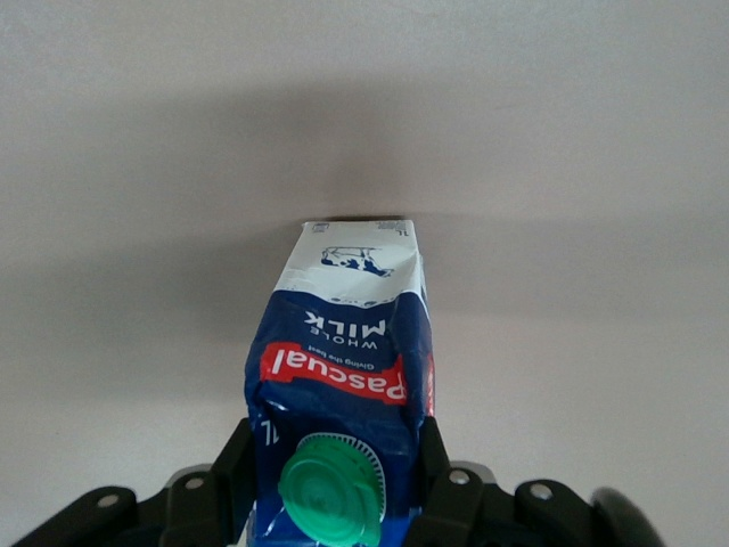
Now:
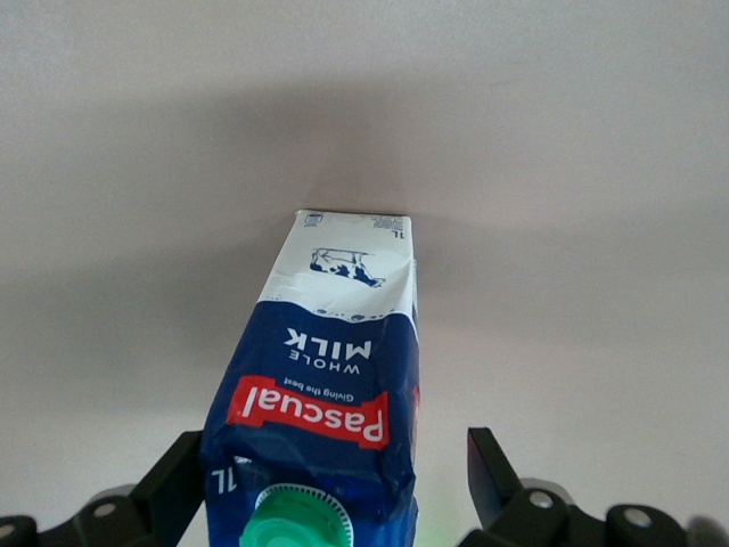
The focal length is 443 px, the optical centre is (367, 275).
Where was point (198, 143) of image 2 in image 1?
[216, 146]
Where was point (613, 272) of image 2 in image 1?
[609, 266]
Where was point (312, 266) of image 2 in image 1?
[323, 261]
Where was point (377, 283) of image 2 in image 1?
[386, 273]
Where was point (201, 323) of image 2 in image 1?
[217, 317]
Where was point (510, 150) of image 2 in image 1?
[511, 152]
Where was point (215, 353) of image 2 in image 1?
[231, 346]
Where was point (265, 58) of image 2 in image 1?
[280, 67]
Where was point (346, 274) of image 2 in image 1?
[356, 266]
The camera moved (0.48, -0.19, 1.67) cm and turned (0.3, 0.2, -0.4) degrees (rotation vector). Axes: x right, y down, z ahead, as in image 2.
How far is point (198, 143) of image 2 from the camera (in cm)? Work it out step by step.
Same point in image 1: (216, 146)
Lens distortion: small
With the camera's turn undone = (216, 146) rotated by (-0.3, -0.2, 0.4) degrees = (215, 147)
Disparity in x = 215 - 198 = 17 px
Pixels from centre = 215 - 367 = -152 px
Depth = (focal length × move right - pixels from centre × move ahead) / disparity = (443 × 0.48 - (-152) × 1.67) / 17 = (212.64 - (-253.84)) / 17 = 466.48 / 17 = 27.4 cm
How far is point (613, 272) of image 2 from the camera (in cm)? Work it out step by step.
Same point in image 1: (609, 266)
Lens distortion: small
With the camera's turn undone = (609, 266) rotated by (-0.3, -0.2, 0.4) degrees = (607, 270)
Disparity in x = 607 - 613 = -6 px, too small to triangulate
Depth by eye ≈ 29.8 cm
